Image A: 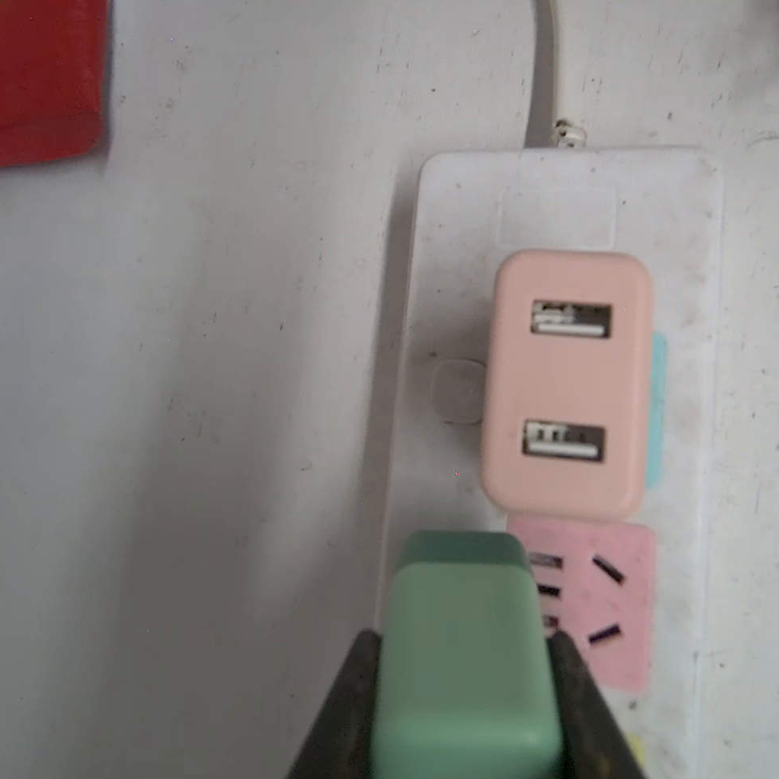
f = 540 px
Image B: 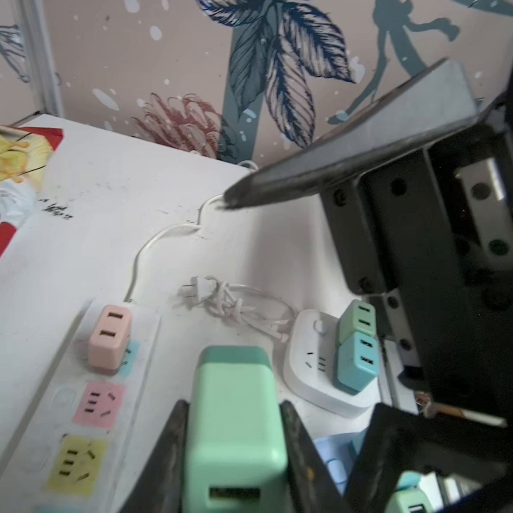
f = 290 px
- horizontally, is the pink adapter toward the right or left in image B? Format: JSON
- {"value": "left"}
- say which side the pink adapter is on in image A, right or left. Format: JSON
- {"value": "right"}
